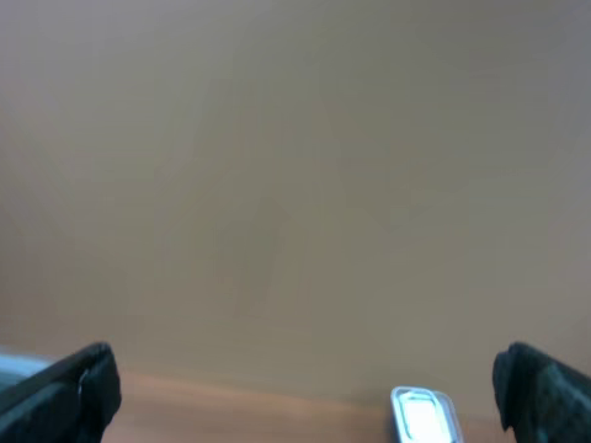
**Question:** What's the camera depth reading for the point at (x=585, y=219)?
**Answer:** About 60.5 cm

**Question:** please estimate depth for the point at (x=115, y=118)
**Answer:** About 55.5 cm

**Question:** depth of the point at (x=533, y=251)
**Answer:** About 62.7 cm

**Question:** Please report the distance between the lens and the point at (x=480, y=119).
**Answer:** About 55.0 cm

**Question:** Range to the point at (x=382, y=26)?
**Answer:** About 50.6 cm

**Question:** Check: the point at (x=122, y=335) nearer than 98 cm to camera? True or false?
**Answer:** True

